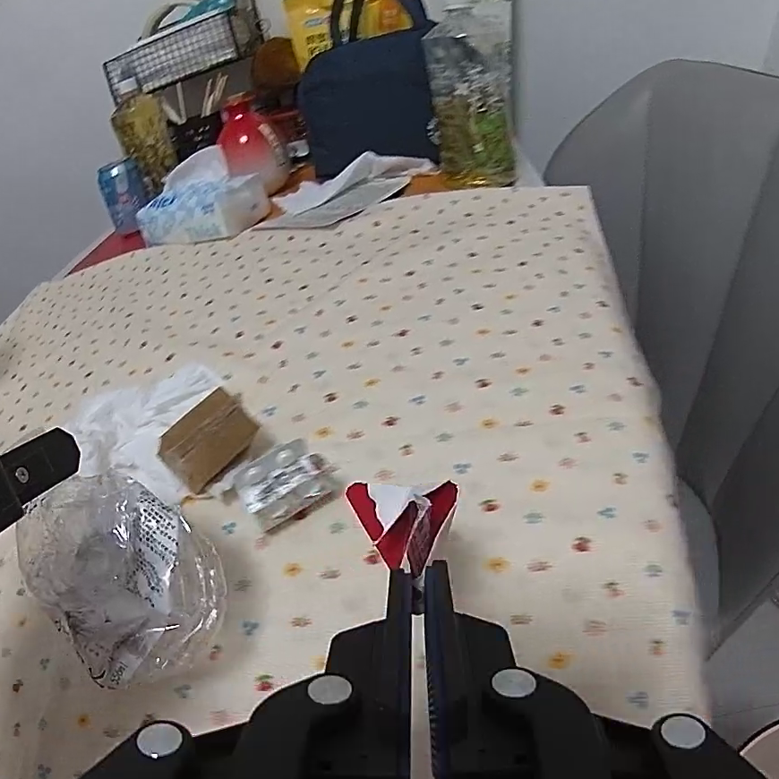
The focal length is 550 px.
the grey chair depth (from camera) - 43.4cm.
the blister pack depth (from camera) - 24.3cm.
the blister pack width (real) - 4.3cm.
